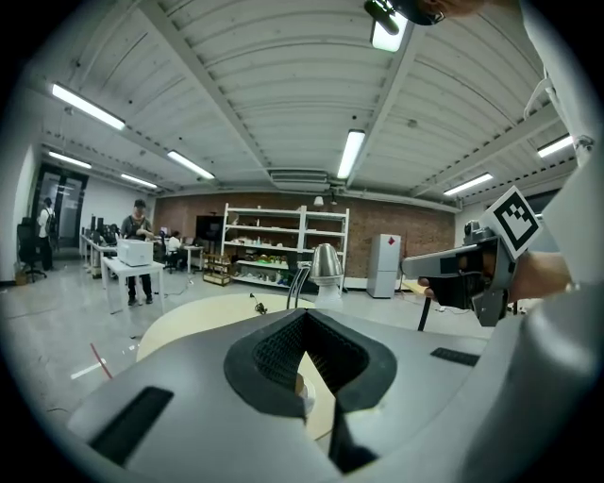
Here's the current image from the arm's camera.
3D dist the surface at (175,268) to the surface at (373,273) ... 5.43 meters
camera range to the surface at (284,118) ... 1.60 meters
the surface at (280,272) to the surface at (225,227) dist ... 1.74 meters
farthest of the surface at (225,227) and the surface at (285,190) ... the surface at (285,190)
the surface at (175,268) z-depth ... 3.30 meters
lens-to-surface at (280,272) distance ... 3.26 meters
